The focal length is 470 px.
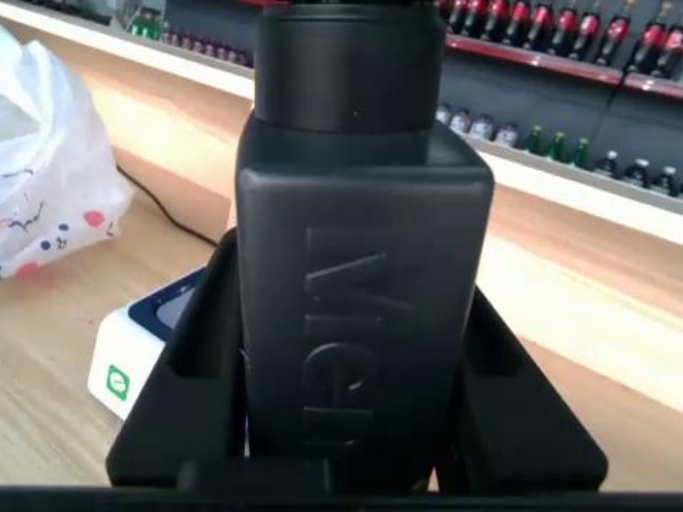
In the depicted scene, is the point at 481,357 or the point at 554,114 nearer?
the point at 481,357

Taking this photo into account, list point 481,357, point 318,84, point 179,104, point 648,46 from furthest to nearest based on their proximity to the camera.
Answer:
point 648,46
point 179,104
point 481,357
point 318,84

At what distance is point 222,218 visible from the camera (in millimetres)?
558

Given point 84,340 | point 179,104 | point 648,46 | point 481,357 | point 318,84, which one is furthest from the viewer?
point 648,46

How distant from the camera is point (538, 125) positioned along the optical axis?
184.6cm

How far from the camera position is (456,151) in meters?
0.069

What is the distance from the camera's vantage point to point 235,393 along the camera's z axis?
77 mm

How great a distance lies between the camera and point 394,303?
0.070 meters

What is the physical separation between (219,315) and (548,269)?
1.351ft

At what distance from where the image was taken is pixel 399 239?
0.066 m

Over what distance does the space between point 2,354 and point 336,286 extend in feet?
0.985

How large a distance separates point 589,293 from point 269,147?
43.7cm

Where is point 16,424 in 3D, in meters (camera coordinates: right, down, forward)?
(-0.175, 0.091, 0.232)

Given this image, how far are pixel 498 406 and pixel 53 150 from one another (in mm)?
346

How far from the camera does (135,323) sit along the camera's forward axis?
0.252m

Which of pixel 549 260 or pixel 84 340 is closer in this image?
pixel 84 340

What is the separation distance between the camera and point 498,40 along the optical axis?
71.33 inches

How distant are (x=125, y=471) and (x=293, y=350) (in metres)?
0.029

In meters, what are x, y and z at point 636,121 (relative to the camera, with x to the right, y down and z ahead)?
(1.018, -0.468, 1.704)

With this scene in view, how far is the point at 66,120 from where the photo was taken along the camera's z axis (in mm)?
322

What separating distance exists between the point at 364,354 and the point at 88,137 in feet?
1.220

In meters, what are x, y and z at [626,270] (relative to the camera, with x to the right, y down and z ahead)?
(0.241, 0.013, 0.417)

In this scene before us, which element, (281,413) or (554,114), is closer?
(281,413)
